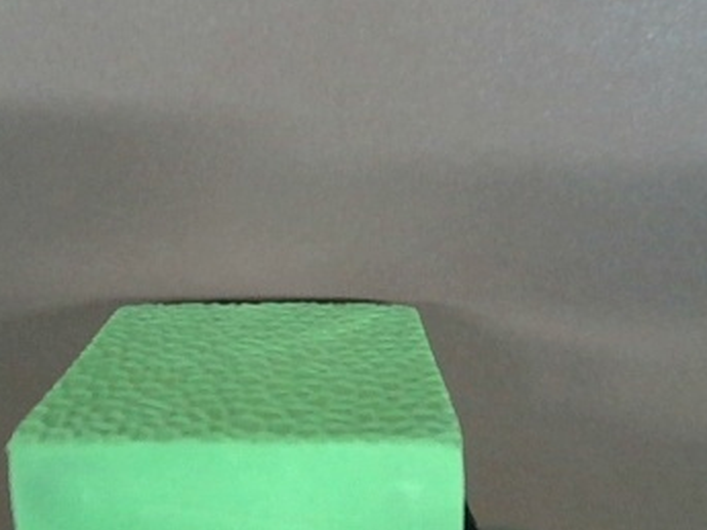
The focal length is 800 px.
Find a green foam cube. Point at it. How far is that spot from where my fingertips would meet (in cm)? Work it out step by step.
Where the fingertips would meet: at (266, 477), depth: about 16.4 cm
Green foam cube: at (265, 447), depth: about 10.0 cm
Ahead = object depth - fingertip depth = 10.0 - 16.4 = -6.4 cm
Right of the fingertips: about 0.4 cm
Down from the fingertips: about -2.7 cm
Total distance = sqrt(ahead^2 + right^2 + down^2) = sqrt((-6.4)^2 + 0.4^2 + (-2.7)^2) = 7.0 cm
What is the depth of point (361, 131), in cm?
16.7
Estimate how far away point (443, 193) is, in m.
0.17
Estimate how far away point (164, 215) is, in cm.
17.0
